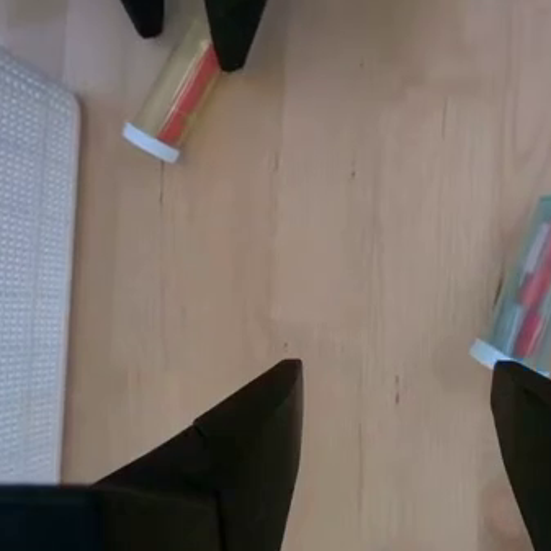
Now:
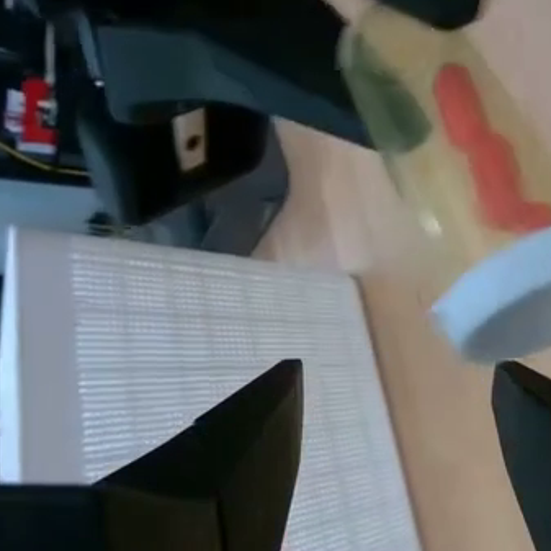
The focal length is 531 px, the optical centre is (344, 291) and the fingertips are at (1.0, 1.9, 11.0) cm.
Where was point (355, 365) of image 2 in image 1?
[47, 217]
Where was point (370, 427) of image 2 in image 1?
[41, 300]
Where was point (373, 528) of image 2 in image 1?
[5, 421]
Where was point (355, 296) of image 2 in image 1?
[76, 129]
